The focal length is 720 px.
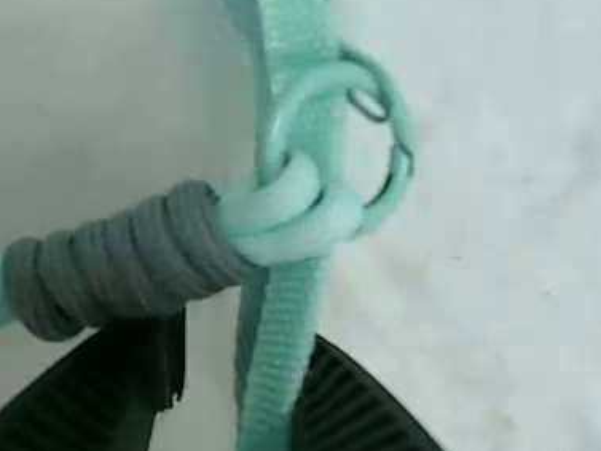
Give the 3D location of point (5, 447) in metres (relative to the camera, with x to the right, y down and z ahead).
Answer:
(-0.040, 0.030, 0.093)

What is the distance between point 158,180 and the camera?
0.136 m

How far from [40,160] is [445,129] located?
7.6 centimetres

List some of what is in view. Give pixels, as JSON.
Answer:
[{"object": "grey wrap", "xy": [118, 262]}, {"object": "ring", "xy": [402, 172]}, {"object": "mint strap", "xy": [284, 5]}]

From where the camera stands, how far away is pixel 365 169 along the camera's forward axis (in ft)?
0.463

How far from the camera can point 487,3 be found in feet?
0.422

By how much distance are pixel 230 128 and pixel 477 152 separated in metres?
0.046

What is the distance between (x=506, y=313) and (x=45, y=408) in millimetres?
92

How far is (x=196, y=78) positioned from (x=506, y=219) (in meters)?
0.065

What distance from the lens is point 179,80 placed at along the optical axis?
5.15 inches

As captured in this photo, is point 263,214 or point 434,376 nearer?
point 263,214

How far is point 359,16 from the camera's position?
0.423 ft

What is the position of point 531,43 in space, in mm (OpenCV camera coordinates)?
(40, -32, 131)

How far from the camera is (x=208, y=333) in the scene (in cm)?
14.3

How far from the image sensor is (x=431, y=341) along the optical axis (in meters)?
0.150

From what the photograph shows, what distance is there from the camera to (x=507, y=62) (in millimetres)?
132
